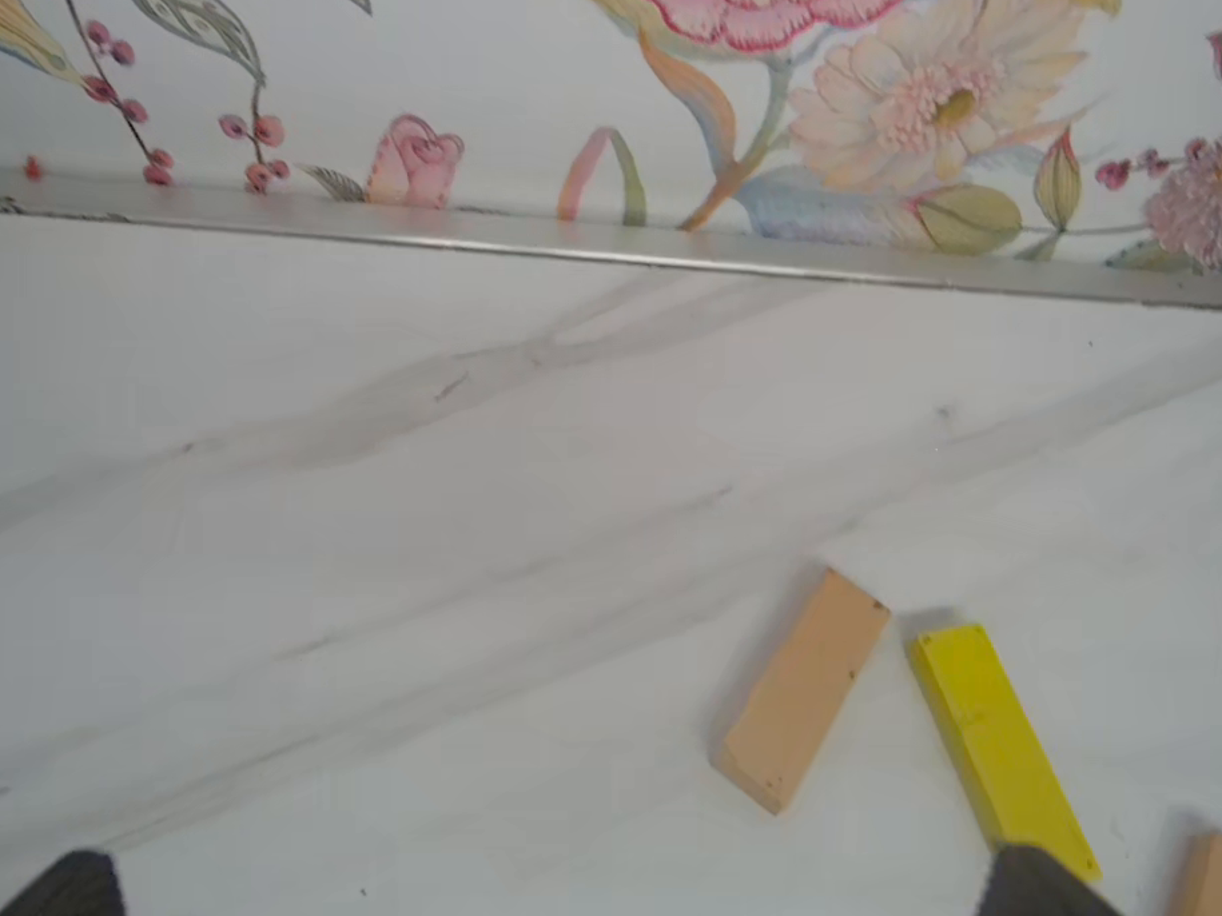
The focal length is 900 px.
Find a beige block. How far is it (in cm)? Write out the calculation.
Location: (805, 709)
Edges: (746, 791), (859, 588)
Span in pixels = √((859 − 746)² + (791 − 588)²) = 232 px
Real span ≈ 8.9 cm
Depth = focal length × real span ÷ span in pixels = 900 × 8.9 ÷ 232 = 34.5 cm
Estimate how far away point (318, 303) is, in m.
0.438
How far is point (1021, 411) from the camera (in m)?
0.435
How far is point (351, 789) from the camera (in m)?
0.317
